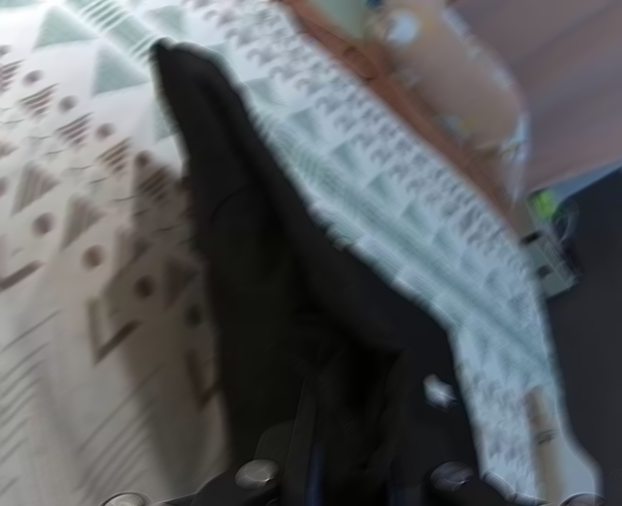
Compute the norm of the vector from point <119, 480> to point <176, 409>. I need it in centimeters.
6.7
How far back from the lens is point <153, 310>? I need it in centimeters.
30.2
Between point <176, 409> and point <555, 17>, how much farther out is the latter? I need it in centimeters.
100.8
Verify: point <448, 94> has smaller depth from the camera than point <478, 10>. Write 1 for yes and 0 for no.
1
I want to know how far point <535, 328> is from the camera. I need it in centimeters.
86.9
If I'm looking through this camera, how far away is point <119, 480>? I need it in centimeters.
22.1
